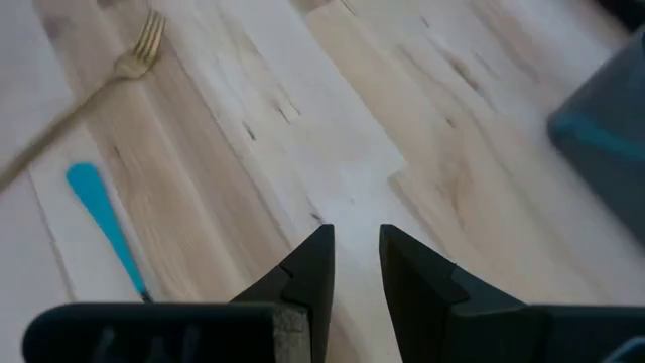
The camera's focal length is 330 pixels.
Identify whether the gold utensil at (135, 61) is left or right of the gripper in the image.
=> left
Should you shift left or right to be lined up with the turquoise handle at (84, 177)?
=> left
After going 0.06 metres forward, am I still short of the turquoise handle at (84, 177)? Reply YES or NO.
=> YES
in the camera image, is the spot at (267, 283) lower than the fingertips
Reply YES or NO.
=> YES
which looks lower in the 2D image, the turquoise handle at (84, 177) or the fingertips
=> the fingertips
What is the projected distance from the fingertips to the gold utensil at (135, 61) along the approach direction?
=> 163 millimetres
